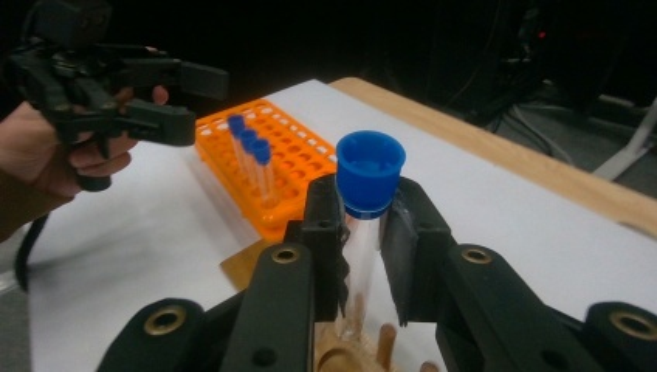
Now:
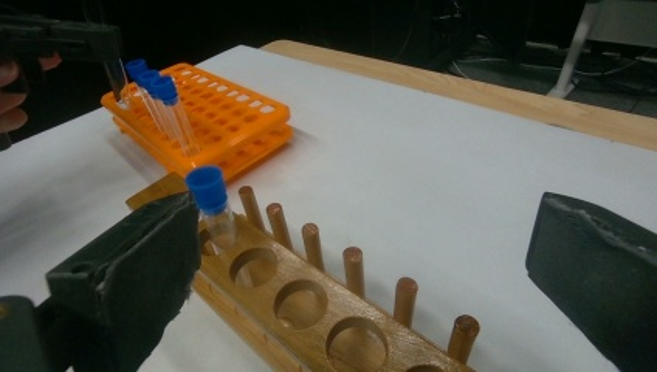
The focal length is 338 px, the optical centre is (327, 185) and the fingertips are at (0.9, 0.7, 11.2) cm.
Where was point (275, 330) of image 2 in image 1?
out of view
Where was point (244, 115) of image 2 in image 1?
[321, 169]
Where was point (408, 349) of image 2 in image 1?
out of view
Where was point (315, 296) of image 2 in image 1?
out of view
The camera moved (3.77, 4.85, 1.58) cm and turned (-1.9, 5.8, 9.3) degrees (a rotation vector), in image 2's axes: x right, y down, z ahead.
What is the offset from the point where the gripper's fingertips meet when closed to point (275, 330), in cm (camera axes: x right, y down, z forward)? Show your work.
Same point in image 1: out of view, so can't triangulate
Estimated depth: about 13.4 cm
Right of the camera = (x - centre x) * depth / focal length = (275 - 327) * 13.4 / 338 = -2.1 cm
Down from the camera = (y - centre y) * depth / focal length = (330 - 185) * 13.4 / 338 = 5.7 cm
From the fingertips = (right, down, depth) - fingertips = (-2.1, 5.7, 13.4) - (0.9, 0.7, 11.2) = (-3.0, 5.0, 2.2) cm
Would the fingertips close on that exact spot? no
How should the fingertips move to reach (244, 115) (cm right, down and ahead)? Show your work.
Same point in image 1: (321, 169)
Lens distortion: small
Corrected for the turn = (321, 169) rotated by (1.9, -5.8, -9.3) degrees = (283, 162)
Parallax in y = 162 - 115 = 47 px
Pixels from centre = 162 - 185 = -23 px
Depth = (focal length * move down - pixels from centre * move ahead) / parallax = (338 * 4.85 - (-23) * 1.58) / 47 = (1639.3 - (-36.34)) / 47 = 1675.64 / 47 = 35.7 cm
Right of the camera = (x - centre x) * depth / focal length = (244 - 327) * 35.7 / 338 = -8.8 cm
Down from the camera = (y - centre y) * depth / focal length = (115 - 185) * 35.7 / 338 = -7.4 cm
From the fingertips = (right, down, depth) - fingertips = (-8.8, -7.4, 35.7) - (0.9, 0.7, 11.2) = (-9.7, -8.1, 24.5) cm
Would the fingertips close on that exact spot? no
